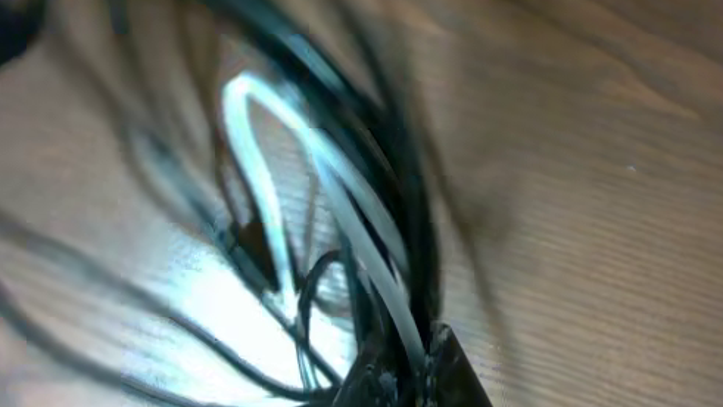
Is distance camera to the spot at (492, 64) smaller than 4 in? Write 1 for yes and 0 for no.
0

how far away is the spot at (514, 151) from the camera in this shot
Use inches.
7.7 in, roughly.

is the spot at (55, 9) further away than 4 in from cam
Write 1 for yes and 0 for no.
1

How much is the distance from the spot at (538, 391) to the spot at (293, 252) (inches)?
5.0 in or so.

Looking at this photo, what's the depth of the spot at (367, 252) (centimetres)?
21.0 cm from the camera.

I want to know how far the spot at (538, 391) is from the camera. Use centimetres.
21.1 cm.

